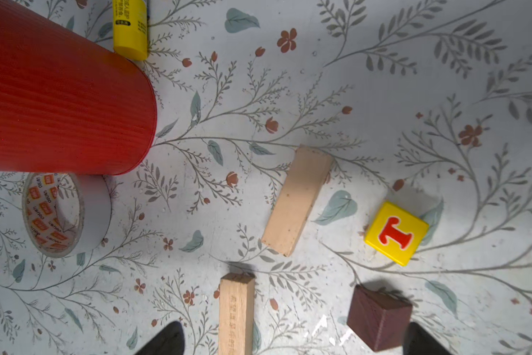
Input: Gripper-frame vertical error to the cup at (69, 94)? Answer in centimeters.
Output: up 7.2
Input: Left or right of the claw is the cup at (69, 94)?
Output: left
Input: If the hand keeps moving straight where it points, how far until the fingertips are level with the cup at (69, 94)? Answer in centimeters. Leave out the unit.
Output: 11.2
